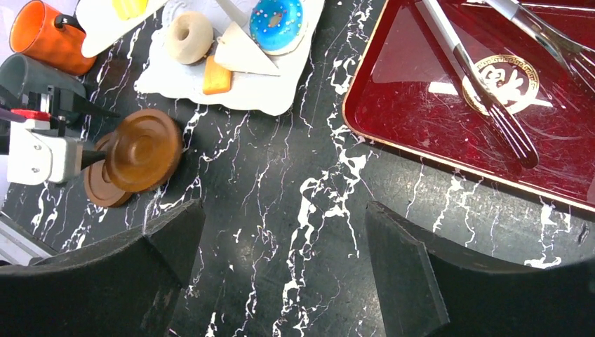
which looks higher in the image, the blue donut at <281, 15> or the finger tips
In the image, the blue donut at <281, 15> appears higher than the finger tips.
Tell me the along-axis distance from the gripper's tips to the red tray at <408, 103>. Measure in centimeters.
It's 14.9 centimeters.
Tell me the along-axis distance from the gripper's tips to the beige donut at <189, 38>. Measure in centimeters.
It's 29.1 centimeters.
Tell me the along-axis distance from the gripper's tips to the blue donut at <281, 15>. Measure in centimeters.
It's 25.5 centimeters.
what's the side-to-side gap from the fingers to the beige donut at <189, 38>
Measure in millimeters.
Something like 125 millimeters to the left.
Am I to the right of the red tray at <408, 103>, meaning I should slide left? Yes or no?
no
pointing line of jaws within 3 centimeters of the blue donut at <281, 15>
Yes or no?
yes
